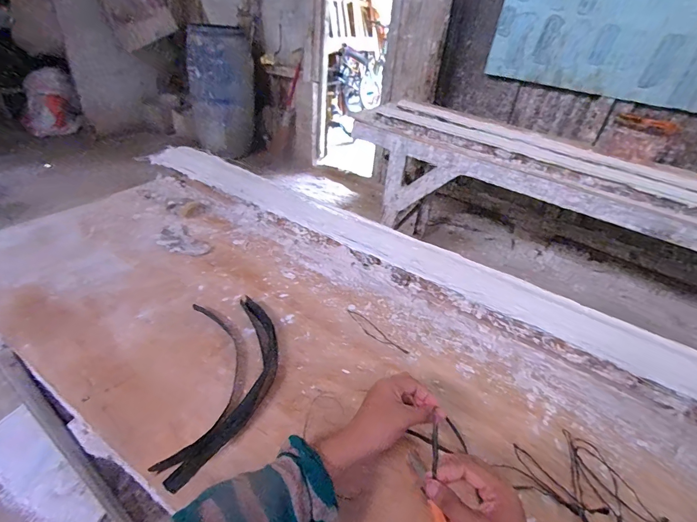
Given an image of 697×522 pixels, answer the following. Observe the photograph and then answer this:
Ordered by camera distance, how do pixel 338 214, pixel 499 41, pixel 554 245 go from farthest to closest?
pixel 554 245 → pixel 499 41 → pixel 338 214

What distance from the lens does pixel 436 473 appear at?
0.348 meters

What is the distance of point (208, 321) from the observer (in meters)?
0.589

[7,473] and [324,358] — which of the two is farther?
[7,473]

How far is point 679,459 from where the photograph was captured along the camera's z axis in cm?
47.8

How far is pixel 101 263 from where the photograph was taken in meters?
0.657

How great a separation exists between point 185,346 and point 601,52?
2287 mm

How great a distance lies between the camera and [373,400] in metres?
0.430

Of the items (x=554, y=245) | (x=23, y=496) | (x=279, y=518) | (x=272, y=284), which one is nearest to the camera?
(x=279, y=518)

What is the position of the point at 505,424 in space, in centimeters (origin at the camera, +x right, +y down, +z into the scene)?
(21.6, 22.6, 49.7)

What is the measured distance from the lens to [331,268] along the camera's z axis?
28.43 inches

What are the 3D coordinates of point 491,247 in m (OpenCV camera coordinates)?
(0.946, -0.092, 2.386)

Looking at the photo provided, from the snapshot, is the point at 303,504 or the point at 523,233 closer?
the point at 303,504

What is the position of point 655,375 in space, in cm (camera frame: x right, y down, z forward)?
(44.6, 16.7, 52.5)

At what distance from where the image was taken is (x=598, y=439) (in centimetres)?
48.8

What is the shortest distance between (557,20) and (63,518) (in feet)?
9.233

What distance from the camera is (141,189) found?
2.995ft

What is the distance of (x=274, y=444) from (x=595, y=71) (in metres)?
2.286

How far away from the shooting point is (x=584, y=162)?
1.284 m

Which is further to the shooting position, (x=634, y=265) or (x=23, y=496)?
(x=634, y=265)

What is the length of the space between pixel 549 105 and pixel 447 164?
42.13 inches

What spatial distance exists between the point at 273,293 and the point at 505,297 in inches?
16.42

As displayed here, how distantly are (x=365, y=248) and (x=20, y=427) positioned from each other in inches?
51.99
